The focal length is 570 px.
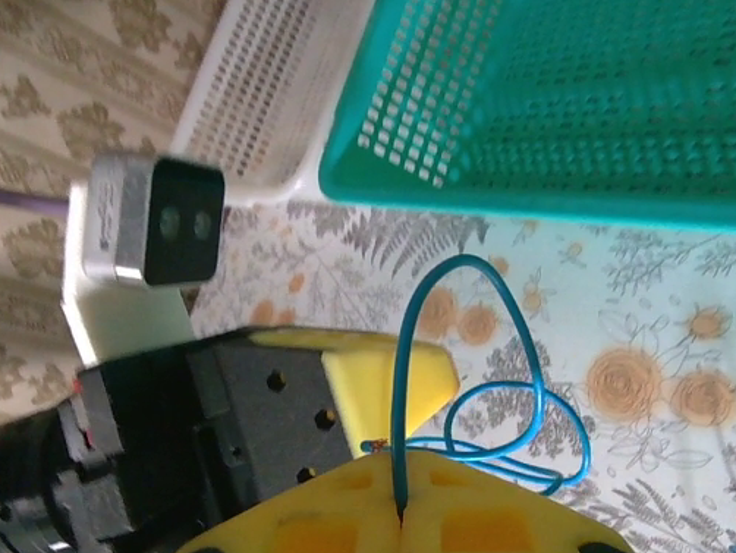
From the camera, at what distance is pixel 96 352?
17.6cm

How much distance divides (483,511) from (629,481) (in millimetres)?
262

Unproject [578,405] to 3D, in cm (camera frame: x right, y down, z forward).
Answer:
(12.1, 7.4, 32.4)

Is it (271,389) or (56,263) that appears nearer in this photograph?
(271,389)

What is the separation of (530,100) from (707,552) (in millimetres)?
301

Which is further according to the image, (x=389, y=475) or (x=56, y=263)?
(x=56, y=263)

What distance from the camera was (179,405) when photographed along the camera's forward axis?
0.17 m

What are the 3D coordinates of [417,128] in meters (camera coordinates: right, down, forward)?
(0.036, -0.109, 0.418)

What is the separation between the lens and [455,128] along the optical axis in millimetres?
434

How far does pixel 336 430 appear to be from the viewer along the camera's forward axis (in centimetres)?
15.4

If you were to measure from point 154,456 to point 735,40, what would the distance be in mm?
365

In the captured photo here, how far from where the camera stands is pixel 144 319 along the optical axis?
0.631 ft

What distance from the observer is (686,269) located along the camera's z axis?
0.30 metres

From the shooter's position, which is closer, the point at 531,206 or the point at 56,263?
the point at 531,206

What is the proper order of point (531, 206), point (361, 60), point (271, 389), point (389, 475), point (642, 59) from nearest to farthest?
1. point (389, 475)
2. point (271, 389)
3. point (531, 206)
4. point (642, 59)
5. point (361, 60)

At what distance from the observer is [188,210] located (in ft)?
0.61

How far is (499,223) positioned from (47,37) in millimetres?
523

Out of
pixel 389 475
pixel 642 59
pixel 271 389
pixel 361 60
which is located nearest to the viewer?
pixel 389 475

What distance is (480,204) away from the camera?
280 millimetres

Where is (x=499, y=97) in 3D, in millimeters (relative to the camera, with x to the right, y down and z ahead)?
(101, -138, 434)

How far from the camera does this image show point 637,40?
36.3 centimetres

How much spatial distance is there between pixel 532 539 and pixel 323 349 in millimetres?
94

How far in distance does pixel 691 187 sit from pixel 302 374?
0.26m
